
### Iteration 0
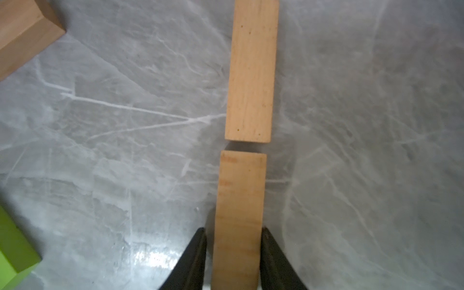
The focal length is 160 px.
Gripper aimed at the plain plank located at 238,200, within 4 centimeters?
yes

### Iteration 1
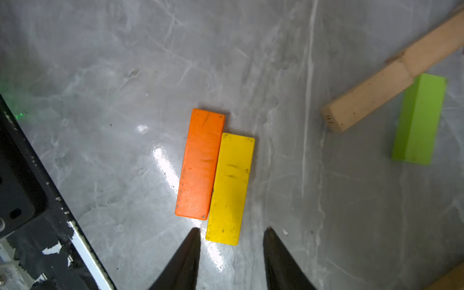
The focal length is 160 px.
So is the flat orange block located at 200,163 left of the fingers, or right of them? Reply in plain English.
Pretty sure it's left.

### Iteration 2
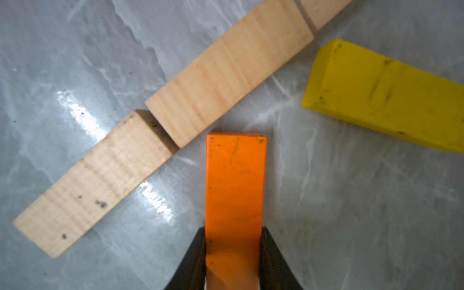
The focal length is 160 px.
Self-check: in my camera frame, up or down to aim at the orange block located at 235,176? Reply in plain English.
Up from the camera's view.
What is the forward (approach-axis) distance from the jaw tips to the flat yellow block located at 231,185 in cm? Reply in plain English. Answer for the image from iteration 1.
It's 4.9 centimeters.
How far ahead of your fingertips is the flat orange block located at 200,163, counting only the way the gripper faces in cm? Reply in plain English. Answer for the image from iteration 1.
Roughly 5.6 centimeters.
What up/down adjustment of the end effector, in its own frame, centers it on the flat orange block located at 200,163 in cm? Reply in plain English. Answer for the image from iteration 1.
Just 1.1 centimeters up.
